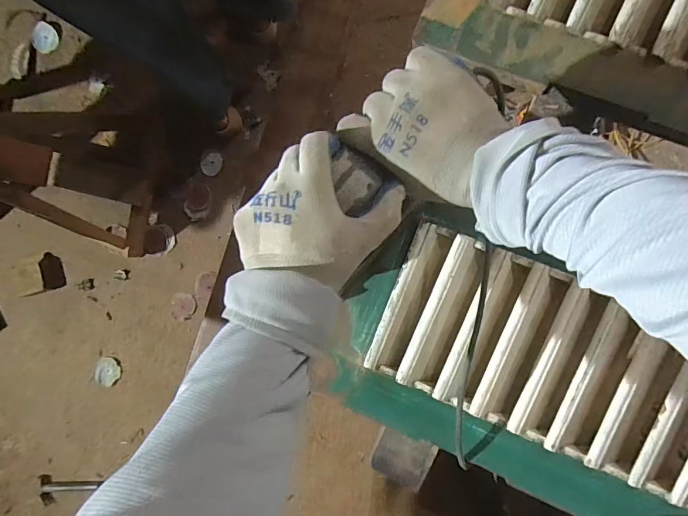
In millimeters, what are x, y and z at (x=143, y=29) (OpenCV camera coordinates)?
(-490, -559, 995)

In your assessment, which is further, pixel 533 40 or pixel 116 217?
pixel 116 217

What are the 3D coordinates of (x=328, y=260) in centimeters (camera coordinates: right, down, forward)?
(-1.1, 0.2, 28.4)

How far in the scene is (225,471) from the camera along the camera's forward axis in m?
0.227

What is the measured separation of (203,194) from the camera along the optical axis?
1322mm

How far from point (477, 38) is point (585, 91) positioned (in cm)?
12.4

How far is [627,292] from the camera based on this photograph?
0.203m

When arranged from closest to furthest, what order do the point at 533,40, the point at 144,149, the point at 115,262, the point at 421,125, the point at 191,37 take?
the point at 421,125 < the point at 533,40 < the point at 191,37 < the point at 144,149 < the point at 115,262

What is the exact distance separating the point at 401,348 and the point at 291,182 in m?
0.259

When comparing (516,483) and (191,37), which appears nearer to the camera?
(516,483)

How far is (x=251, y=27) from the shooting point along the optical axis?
1182mm

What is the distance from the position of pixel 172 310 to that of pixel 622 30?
4.285 ft

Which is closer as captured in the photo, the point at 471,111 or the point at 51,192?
the point at 471,111

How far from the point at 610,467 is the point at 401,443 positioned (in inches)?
8.63

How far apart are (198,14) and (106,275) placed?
0.885 metres

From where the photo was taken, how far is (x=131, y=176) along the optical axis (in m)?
1.260

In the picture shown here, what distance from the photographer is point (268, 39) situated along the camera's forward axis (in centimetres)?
120.3

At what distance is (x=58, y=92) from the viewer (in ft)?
4.564

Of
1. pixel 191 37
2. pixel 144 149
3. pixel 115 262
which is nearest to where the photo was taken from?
pixel 191 37

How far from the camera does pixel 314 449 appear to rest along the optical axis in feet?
4.166

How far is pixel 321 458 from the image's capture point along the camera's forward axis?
1267mm

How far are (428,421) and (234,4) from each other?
1.181m

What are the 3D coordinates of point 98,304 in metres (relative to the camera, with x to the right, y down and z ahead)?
(-0.856, 0.161, 1.419)
